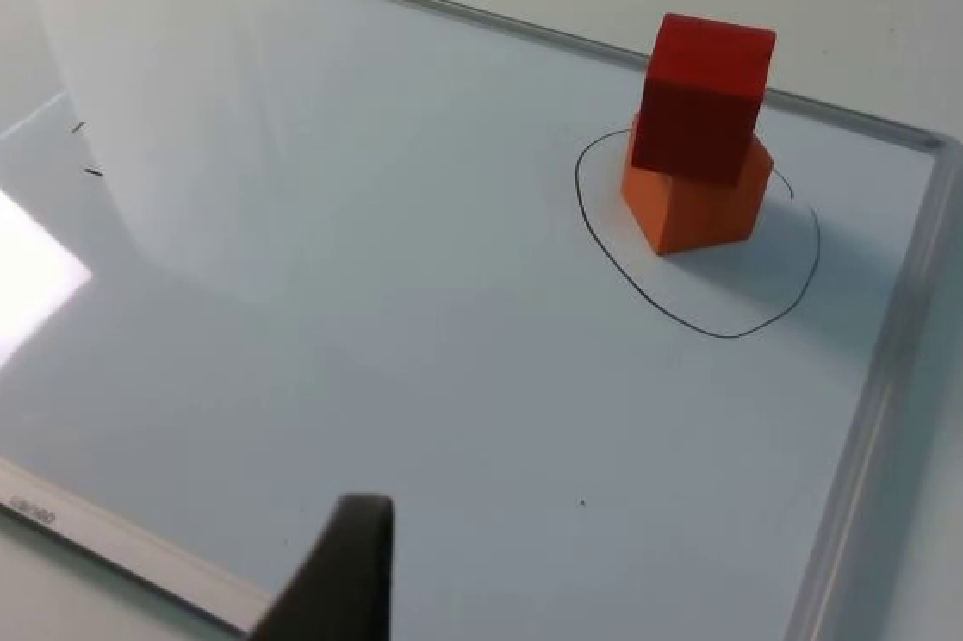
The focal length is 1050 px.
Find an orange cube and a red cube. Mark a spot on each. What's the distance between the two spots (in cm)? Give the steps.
Orange cube: at (683, 216), depth ≈ 49.1 cm
Red cube: at (708, 66), depth ≈ 44.1 cm
Offset across the image ≈ 5.9 cm
Depth offset = 49.1 − 44.1 = 5.0 cm
Total distance = √(offset across the image² + depth offset²) = √(5.9² + 5.0²) = 7.7 cm
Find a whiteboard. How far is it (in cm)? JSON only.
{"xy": [335, 259], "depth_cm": 51.4}
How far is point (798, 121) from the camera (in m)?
0.578
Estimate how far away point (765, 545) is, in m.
0.408
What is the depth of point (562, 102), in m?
0.593
